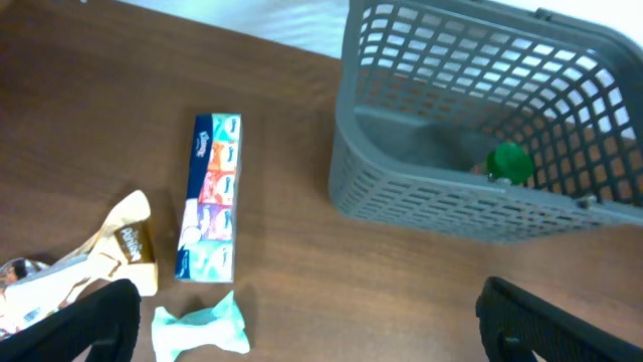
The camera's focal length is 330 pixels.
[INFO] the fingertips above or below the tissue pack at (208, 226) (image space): below
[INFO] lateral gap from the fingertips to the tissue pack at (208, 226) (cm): left by 16
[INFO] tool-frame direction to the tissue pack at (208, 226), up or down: down
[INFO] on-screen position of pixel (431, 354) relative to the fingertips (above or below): below
